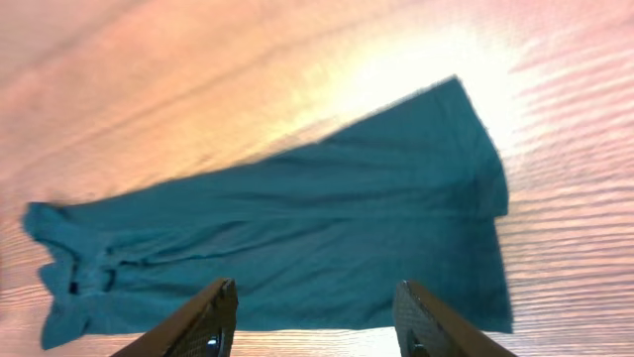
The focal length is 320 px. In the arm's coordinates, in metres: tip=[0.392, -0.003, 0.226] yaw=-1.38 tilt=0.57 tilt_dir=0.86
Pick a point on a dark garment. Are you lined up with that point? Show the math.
Dark garment: pixel (362, 212)
Going straight down, the gripper lands at: (402, 215)
Offset right in the image ≈ -0.040 m
Offset up in the image ≈ 0.001 m
Image right, in the arm's axes = (cos(yaw), sin(yaw)) = (cos(-1.38), sin(-1.38)) = (0.190, -0.982)
Image up, in the arm's axes = (-sin(yaw), cos(yaw)) = (0.982, 0.190)
Move = offset right × image right + offset up × image up = -0.040 × (0.190, -0.982) + 0.001 × (0.982, 0.190) = (-0.007, 0.039) m
New position = tip + move = (0.392, -0.003) + (-0.007, 0.039) = (0.385, 0.036) m
Distance to move = √((-0.007)² + 0.039²) = 0.040 m
Lined up (within 0.02 m)? 0.040 ≥ 0.02, so no
